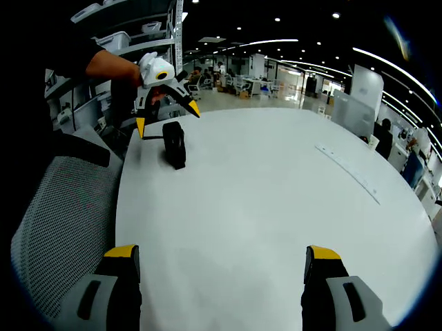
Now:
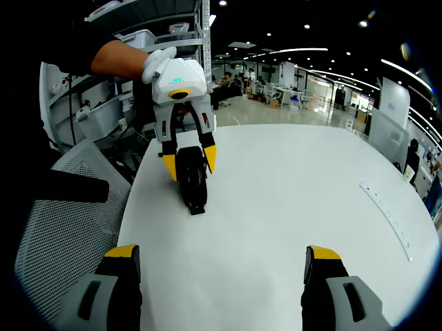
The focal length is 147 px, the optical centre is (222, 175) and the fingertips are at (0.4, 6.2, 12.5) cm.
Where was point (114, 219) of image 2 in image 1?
[108, 198]
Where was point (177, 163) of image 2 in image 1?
[163, 131]
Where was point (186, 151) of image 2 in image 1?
[169, 125]
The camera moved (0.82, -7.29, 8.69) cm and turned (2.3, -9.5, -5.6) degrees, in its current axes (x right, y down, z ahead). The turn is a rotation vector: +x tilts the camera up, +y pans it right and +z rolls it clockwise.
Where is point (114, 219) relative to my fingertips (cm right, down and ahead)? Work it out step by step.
Same point in image 1: (108, 198)
Lens distortion: too large to triangulate
Estimated depth ≈ 23.4 cm
Right of the camera ≈ -22.4 cm
Down from the camera ≈ 9.2 cm
From the fingertips = (right, down, depth) - fingertips = (-22.4, 9.2, 23.4) - (0.4, 6.2, 12.5) = (-22.8, 3.0, 10.9) cm
Between the fingers? no
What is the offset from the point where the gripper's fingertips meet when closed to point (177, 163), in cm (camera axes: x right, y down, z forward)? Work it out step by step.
Same point in image 1: (163, 131)
Lens distortion: too large to triangulate
Estimated depth ≈ 22.8 cm
Right of the camera ≈ -7.3 cm
Down from the camera ≈ -2.0 cm
From the fingertips = (right, down, depth) - fingertips = (-7.3, -2.0, 22.8) - (0.4, 6.2, 12.5) = (-7.7, -8.2, 10.3) cm
Between the fingers? no
